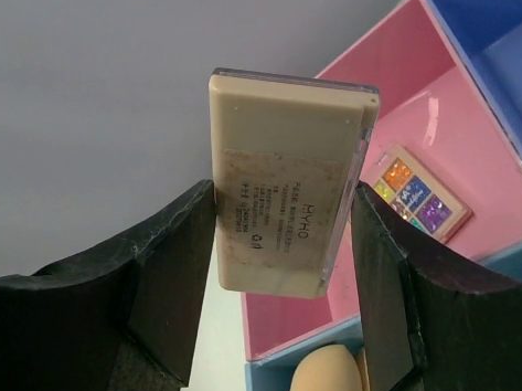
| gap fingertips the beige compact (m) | 0.021 |
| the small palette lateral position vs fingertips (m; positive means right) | +0.077 |
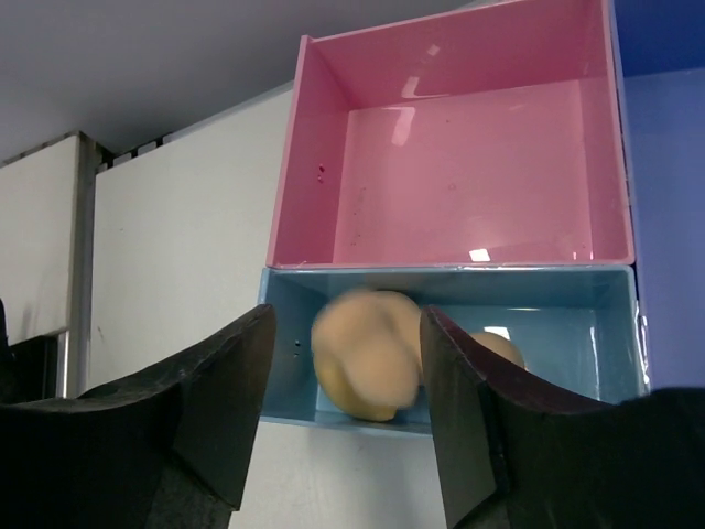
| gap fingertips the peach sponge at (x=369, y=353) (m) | 0.069 |
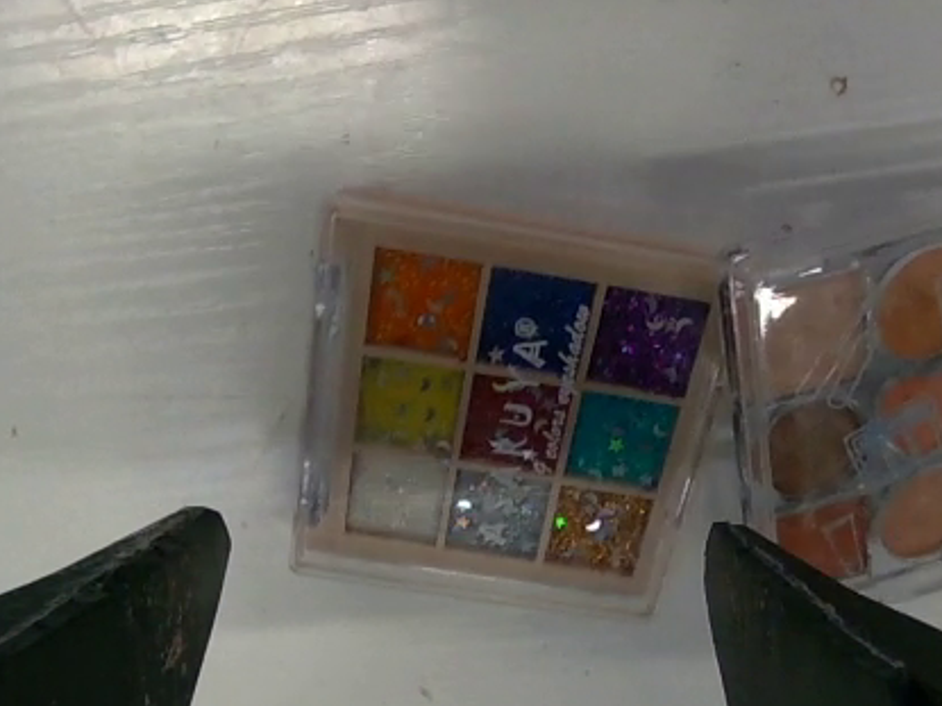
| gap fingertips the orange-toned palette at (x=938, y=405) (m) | 0.085 |
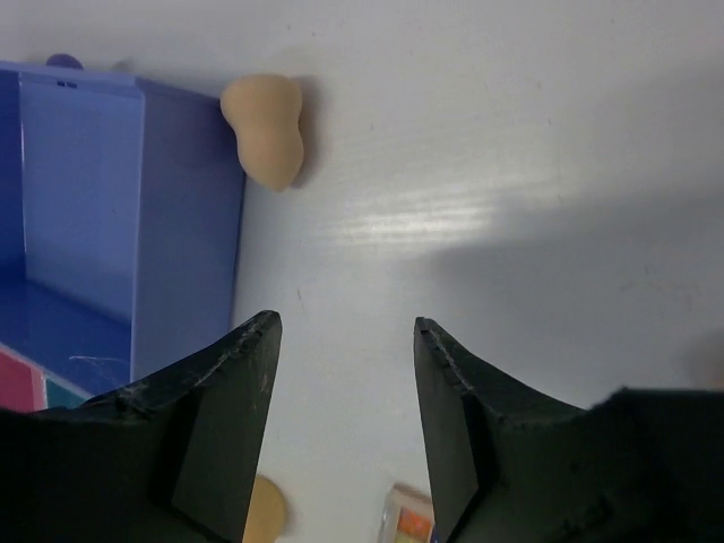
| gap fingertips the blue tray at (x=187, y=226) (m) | 0.122 |
